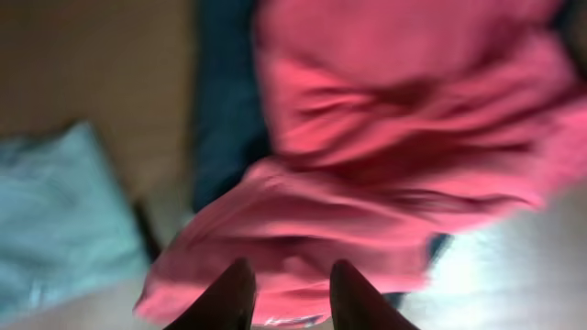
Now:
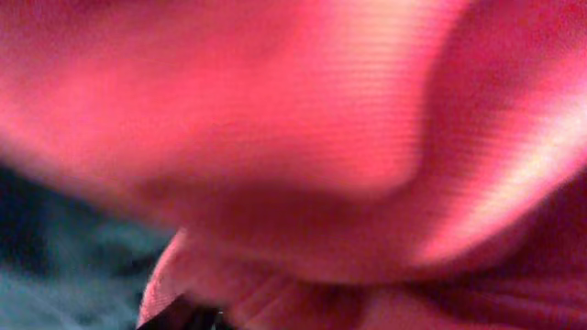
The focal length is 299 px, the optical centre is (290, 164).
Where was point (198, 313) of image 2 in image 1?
on the gripper
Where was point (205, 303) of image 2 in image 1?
on the gripper
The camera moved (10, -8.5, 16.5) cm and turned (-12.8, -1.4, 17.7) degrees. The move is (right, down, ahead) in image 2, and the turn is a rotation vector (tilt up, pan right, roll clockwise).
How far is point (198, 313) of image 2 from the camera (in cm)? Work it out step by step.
Same point in image 1: it moves with the camera, so can't triangulate
Depth by eye ≈ 6.3 cm
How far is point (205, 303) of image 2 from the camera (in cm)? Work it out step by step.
Same point in image 1: it moves with the camera, so can't triangulate
Depth by eye ≈ 6.7 cm
